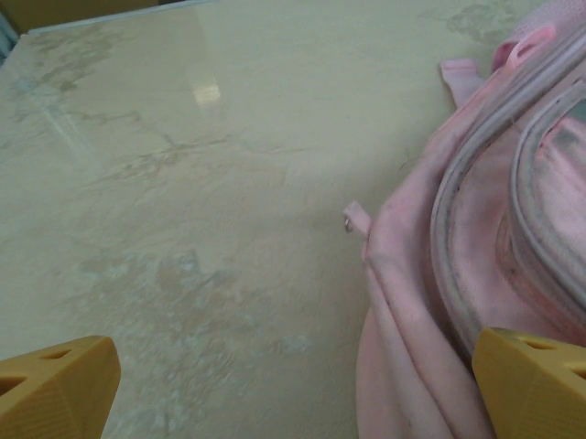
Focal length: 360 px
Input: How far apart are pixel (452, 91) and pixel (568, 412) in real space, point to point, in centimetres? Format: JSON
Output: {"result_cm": 24.5}
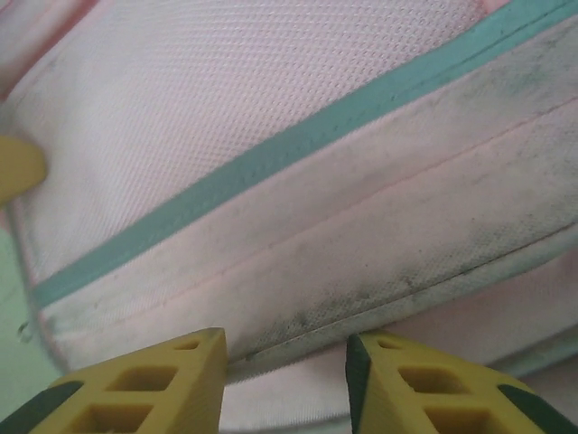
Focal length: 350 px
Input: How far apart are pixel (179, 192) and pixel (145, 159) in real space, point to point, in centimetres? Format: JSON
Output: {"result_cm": 1.7}
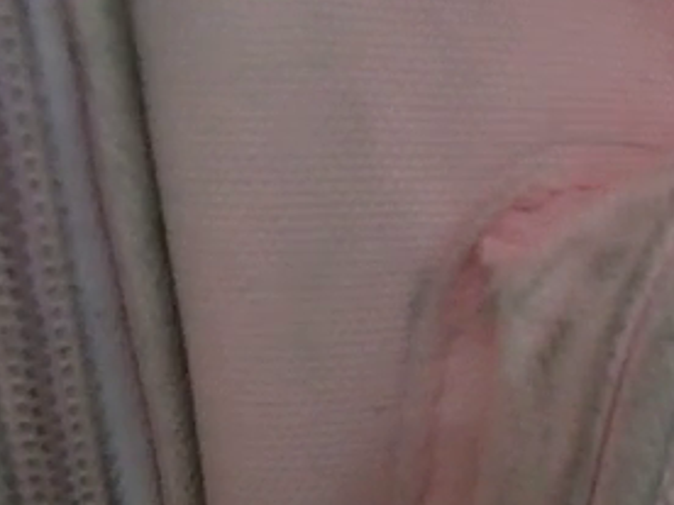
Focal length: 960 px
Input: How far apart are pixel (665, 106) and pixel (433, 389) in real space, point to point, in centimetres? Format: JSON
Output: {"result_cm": 4.2}
